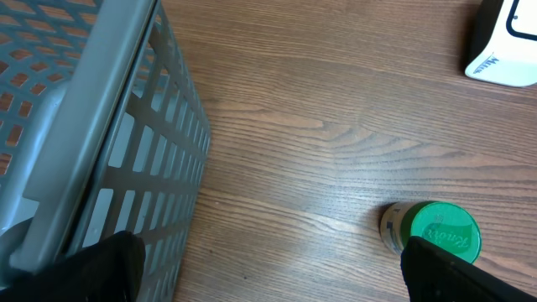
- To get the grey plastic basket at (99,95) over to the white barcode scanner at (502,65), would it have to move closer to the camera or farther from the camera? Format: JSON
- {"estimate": "farther"}
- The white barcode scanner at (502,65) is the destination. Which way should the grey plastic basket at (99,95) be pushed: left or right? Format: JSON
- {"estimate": "right"}
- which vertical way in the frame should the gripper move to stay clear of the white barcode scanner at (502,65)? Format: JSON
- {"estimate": "down"}
